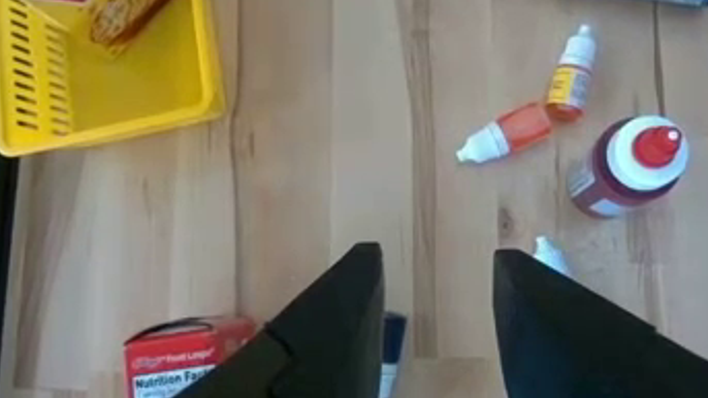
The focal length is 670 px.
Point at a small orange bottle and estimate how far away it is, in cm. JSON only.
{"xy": [570, 81], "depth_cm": 33.5}
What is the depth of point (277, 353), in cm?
6.9
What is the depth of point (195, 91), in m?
0.377
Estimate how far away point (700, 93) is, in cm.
34.5
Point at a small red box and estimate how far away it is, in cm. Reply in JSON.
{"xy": [180, 347], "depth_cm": 27.9}
